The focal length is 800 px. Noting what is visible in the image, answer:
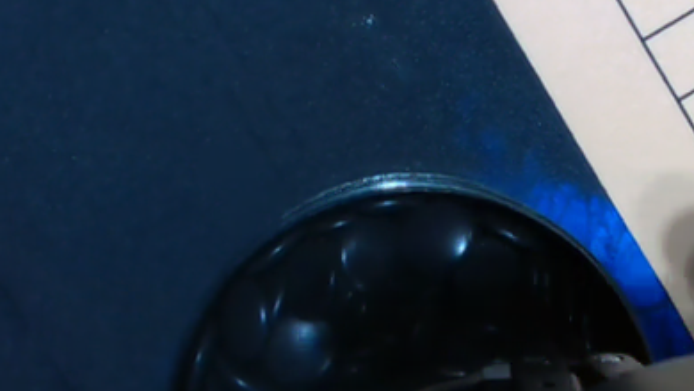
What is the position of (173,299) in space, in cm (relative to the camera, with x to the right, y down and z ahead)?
(-5.5, 3.3, 26.3)

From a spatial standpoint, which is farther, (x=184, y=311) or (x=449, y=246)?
(x=184, y=311)

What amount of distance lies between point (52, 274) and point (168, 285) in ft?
0.117

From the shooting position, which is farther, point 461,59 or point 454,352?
point 461,59

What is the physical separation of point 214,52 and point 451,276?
105mm

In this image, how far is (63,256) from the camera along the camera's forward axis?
262mm

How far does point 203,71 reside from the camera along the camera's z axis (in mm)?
257

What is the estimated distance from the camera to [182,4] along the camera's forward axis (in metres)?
0.255

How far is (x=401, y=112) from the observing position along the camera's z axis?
0.256 metres

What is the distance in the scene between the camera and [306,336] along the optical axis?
0.220m

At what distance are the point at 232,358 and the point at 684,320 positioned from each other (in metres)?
0.146

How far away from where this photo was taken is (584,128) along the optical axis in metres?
0.254

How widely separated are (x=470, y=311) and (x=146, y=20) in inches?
5.31

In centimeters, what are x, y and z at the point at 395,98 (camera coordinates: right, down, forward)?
(1.6, -3.1, 25.5)

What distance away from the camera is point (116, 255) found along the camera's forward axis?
0.262 m

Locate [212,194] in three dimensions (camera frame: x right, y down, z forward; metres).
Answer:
(-0.042, 0.000, 0.260)

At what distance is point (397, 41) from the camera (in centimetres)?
25.4

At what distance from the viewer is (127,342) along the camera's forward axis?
0.866ft

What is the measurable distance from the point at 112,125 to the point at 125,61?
20mm

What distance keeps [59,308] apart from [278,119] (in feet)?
0.297
